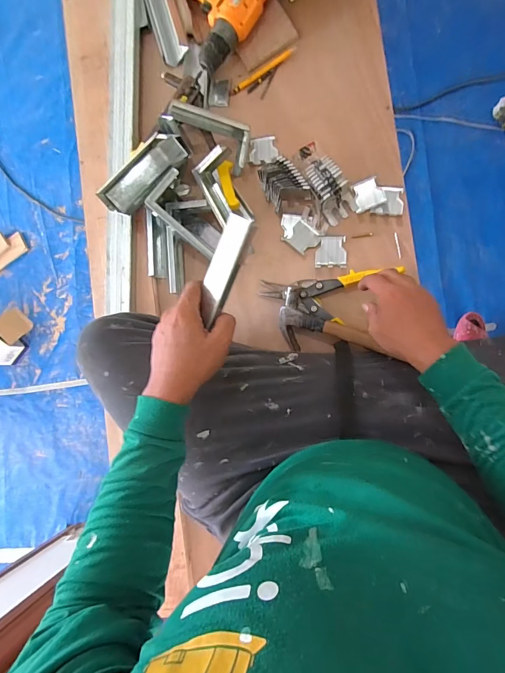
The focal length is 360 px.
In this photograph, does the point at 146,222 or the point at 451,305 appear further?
the point at 451,305

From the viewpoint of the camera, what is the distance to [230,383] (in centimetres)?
50.8

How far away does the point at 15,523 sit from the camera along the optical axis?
156.1 centimetres

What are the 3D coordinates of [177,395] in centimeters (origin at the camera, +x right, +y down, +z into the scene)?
(-7.9, 6.3, 38.7)

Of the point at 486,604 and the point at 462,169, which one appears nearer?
the point at 486,604

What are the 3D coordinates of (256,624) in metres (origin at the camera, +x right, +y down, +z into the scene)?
(0.003, 0.159, 0.197)

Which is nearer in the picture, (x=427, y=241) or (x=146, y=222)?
(x=146, y=222)

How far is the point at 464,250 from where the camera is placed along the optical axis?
122.7cm

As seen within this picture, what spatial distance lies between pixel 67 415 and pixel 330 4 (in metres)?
1.520

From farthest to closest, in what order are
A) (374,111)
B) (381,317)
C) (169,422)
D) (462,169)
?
(462,169) > (374,111) > (381,317) > (169,422)

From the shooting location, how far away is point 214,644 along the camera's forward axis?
7.58 inches

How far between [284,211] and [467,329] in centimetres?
84.5

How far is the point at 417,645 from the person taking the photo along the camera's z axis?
185 mm

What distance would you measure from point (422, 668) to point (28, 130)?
208.1 centimetres

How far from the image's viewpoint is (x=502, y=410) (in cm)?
37.3

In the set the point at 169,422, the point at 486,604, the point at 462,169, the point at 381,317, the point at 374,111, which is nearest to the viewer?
the point at 486,604

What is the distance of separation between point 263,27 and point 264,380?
642 millimetres

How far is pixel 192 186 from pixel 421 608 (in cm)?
68.8

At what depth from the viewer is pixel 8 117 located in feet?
5.370

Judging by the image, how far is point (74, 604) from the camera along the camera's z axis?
0.324 m

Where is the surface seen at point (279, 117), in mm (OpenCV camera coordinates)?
(50, -396, 668)

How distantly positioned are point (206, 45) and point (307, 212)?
13.02 inches

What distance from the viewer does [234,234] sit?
0.411 m
